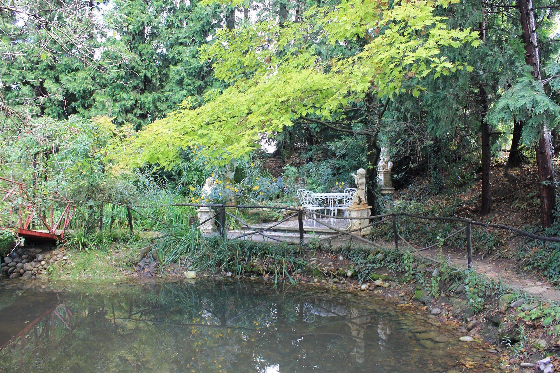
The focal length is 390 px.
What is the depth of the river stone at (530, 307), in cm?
429.7
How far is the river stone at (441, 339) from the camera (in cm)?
462.9
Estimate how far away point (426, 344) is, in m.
4.55
